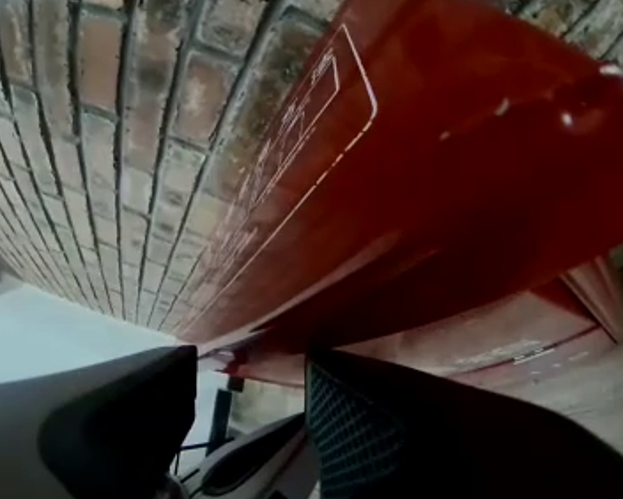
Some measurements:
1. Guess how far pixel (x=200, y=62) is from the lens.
19.4 centimetres
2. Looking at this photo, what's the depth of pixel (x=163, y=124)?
24.7 centimetres
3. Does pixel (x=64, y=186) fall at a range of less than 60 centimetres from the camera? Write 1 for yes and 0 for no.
1
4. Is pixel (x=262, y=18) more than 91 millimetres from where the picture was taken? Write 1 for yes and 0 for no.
1
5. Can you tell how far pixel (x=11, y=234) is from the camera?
47.5 centimetres
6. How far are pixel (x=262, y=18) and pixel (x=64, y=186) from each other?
42.5 centimetres
